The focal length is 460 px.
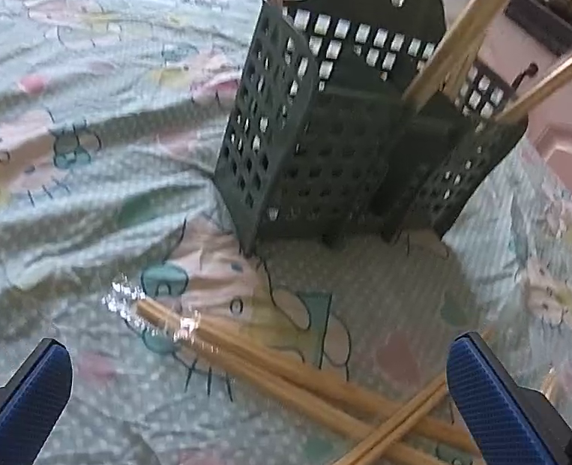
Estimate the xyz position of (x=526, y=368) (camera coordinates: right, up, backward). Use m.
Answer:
(0.167, -0.094, -0.280)

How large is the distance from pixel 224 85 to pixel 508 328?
0.941 ft

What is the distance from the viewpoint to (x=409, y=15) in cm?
26.4

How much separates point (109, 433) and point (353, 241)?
0.634 feet

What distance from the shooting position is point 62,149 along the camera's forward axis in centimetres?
25.6

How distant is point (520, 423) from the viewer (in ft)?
0.259

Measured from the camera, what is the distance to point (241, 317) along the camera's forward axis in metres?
0.228

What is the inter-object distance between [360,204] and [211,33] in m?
0.272

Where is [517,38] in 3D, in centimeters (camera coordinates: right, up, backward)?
(41.3, 33.5, -69.0)

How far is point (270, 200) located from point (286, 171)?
0.73 inches

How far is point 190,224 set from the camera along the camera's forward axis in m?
0.254

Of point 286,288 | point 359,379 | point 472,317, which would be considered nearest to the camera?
point 359,379

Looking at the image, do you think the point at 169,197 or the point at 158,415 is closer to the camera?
the point at 158,415

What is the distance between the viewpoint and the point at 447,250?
0.333 metres

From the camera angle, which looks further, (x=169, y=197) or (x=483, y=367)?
(x=169, y=197)

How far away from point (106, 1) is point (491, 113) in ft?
1.266

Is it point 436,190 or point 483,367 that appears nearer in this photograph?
point 483,367

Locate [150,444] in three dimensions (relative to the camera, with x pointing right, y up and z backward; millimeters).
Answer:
(-53, -86, -167)

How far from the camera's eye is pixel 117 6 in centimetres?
41.5

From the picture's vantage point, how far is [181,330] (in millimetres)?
207

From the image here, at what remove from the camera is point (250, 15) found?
509 millimetres

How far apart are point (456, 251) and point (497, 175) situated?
0.172 meters

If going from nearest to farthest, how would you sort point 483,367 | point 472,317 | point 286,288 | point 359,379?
1. point 483,367
2. point 359,379
3. point 286,288
4. point 472,317
